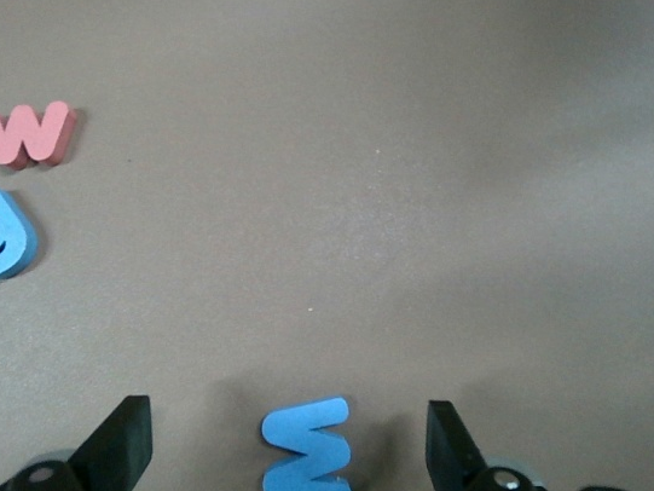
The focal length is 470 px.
The image puts the small blue foam letter at (308,455) at a depth of 0.166 metres.
Of the pair pixel (105,473) and pixel (184,261), the one farther out is pixel (184,261).
Between pixel (290,455) and pixel (242,29), the one that lies farther from the camera is pixel (242,29).
The distance separating pixel (357,452) and the small blue foam letter at (308,455) is roughly 0.019 metres.
